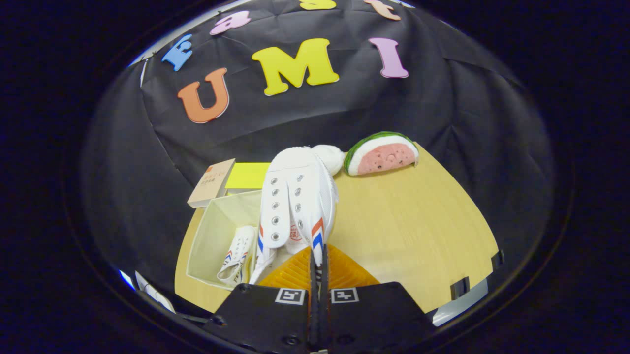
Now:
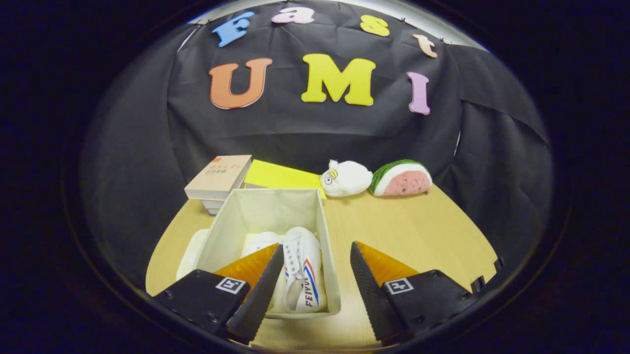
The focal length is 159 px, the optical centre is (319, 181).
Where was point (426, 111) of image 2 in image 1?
[404, 74]
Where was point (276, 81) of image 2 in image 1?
[237, 85]
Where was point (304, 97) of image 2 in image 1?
[267, 92]
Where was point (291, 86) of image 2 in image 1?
[252, 85]
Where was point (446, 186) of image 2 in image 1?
[451, 149]
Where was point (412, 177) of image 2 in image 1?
[387, 151]
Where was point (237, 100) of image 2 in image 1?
[211, 112]
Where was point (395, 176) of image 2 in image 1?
[366, 154]
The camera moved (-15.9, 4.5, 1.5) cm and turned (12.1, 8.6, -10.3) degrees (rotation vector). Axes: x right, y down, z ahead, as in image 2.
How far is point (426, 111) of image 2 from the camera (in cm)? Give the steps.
Same point in image 1: (404, 74)
Lens distortion: too large to triangulate
Estimated depth ≈ 56.4 cm
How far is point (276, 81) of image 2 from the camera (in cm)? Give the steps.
Same point in image 1: (237, 85)
Lens distortion: too large to triangulate
Estimated depth ≈ 46.8 cm
